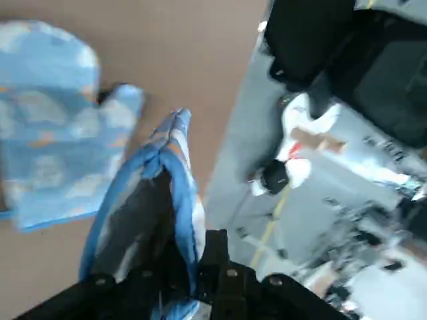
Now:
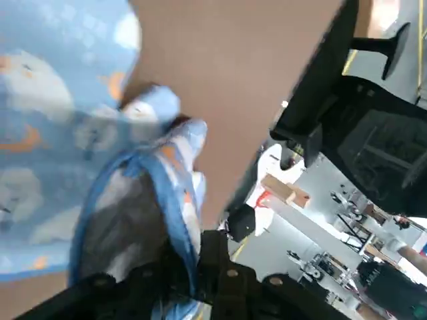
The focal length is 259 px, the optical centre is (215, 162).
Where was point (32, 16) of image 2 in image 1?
[24, 69]
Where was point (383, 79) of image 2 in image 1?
[404, 2]
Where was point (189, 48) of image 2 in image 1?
[138, 51]
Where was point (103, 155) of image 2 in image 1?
[95, 139]
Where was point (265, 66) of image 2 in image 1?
[214, 44]
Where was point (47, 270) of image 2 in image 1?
[81, 216]
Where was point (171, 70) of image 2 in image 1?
[128, 70]
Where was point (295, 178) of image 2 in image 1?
[330, 125]
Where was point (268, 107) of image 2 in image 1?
[230, 76]
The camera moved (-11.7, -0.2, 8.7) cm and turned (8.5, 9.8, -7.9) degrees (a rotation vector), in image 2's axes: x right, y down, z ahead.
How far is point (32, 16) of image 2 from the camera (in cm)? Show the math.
Same point in image 1: (24, 69)
Lens distortion: small
With the camera's turn undone = (24, 69) rotated by (-8.5, -9.8, 7.9) degrees = (-27, 69)
Parallax in x = -27 - 32 = -59 px
Pixels from centre = -27 - 215 = -242 px
Depth = (focal length * move right - pixels from centre * move ahead) / parallax = (259 * (-11.7) - (-242) * 8.7) / (-59) = (-3030.3 - (-2105.4)) / (-59) = -924.9 / (-59) = 15.7 cm
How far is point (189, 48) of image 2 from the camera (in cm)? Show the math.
Same point in image 1: (138, 51)
Lens distortion: small
With the camera's turn undone = (138, 51) rotated by (-8.5, -9.8, 7.9) degrees = (107, 76)
Parallax in x = 107 - 189 = -82 px
Pixels from centre = 107 - 215 = -108 px
Depth = (focal length * move right - pixels from centre * move ahead) / parallax = (259 * (-11.7) - (-108) * 8.7) / (-82) = (-3030.3 - (-939.6)) / (-82) = -2090.7 / (-82) = 25.5 cm
